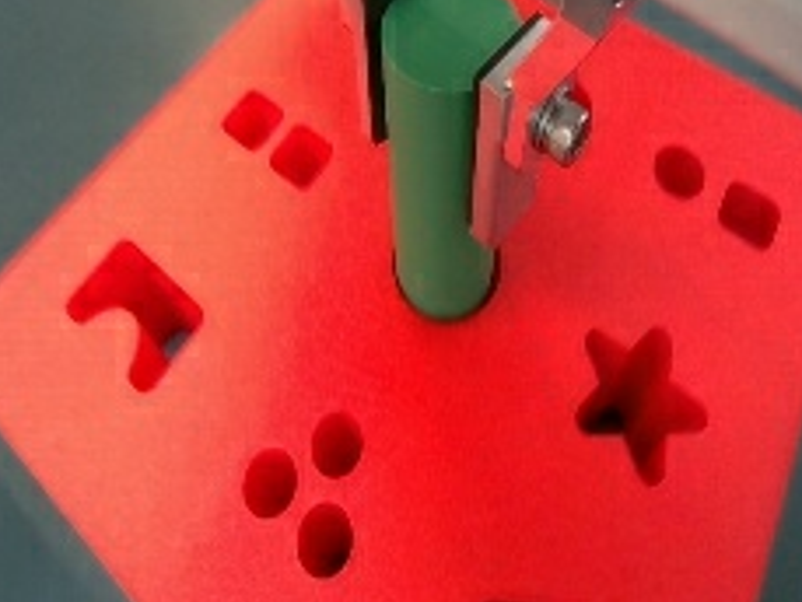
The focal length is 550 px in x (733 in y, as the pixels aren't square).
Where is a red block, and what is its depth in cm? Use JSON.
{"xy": [316, 488], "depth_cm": 15.1}
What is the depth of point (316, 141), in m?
0.205
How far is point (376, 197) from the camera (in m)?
0.191
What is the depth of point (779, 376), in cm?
16.1
